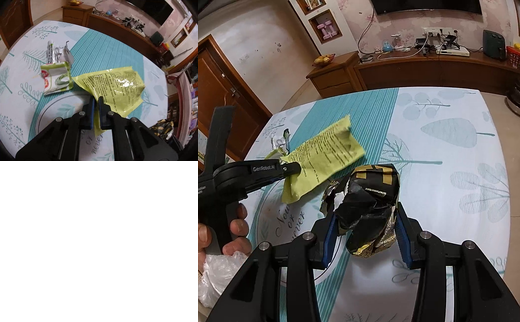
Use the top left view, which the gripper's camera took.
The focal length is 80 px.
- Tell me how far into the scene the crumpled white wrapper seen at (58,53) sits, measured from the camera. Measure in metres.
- ~0.143 m.
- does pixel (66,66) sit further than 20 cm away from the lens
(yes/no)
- No.
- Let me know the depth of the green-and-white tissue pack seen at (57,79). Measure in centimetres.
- ~11.9 cm.
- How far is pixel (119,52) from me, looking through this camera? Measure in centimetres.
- ~19.3 cm.
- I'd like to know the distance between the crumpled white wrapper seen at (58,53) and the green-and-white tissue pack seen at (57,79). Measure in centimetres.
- ~6.3 cm.
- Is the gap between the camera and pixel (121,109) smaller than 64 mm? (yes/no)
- No.
